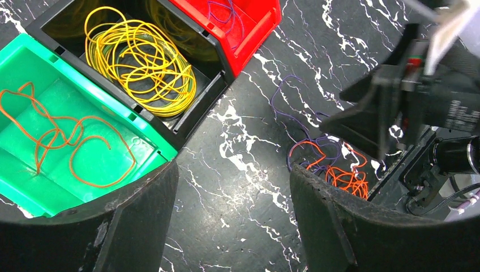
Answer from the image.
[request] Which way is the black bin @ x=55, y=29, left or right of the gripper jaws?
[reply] left
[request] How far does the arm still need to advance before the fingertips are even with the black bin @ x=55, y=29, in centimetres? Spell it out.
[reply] fifteen centimetres
